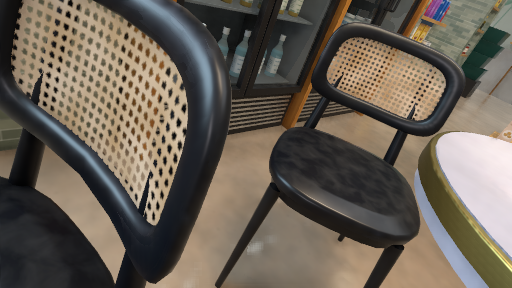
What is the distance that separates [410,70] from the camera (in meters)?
0.938

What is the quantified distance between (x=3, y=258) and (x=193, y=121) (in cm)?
34.9

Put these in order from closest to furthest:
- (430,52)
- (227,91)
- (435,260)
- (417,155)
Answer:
(227,91), (430,52), (435,260), (417,155)

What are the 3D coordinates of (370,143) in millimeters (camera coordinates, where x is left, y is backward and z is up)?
(-857, -2284, 4)

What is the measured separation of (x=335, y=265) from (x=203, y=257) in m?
0.519

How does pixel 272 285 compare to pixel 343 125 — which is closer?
pixel 272 285

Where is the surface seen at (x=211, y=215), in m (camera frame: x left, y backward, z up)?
(0.174, -1.194, -0.280)

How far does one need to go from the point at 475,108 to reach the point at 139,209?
18.629ft

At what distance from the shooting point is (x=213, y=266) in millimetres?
1013

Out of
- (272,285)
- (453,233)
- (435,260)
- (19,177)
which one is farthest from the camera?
(435,260)

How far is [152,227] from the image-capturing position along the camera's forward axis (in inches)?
11.94

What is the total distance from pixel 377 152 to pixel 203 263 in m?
1.612

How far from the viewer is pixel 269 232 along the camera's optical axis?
121.8cm

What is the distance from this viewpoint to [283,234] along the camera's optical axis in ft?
4.048

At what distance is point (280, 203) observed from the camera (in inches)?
54.56

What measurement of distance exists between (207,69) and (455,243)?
275 millimetres

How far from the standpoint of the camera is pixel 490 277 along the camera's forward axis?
251 millimetres

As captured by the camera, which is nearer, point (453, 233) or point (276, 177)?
point (453, 233)

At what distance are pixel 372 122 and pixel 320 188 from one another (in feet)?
7.019

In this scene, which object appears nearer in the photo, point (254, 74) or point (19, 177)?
point (19, 177)

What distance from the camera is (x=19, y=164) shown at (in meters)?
0.476

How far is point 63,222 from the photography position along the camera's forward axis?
0.467 meters

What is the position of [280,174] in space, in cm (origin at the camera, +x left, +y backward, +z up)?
(-6.1, -76.5, -7.6)
